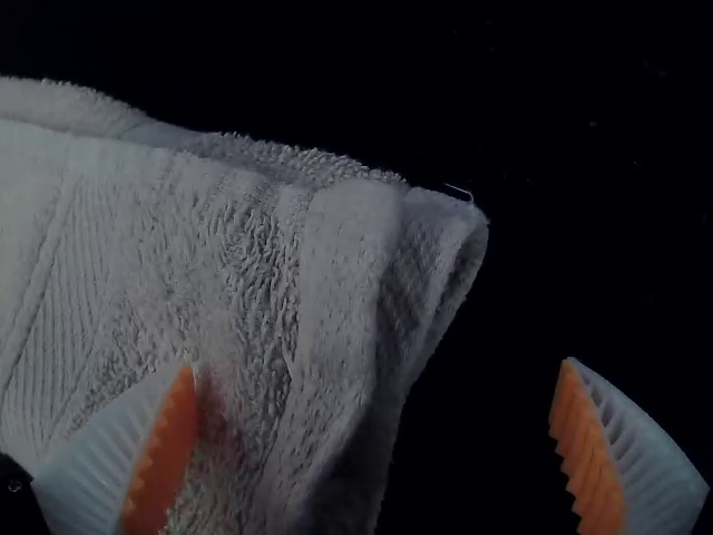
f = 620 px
Question: please estimate depth for the surface at (596, 125)
Answer: Approximately 13.2 cm

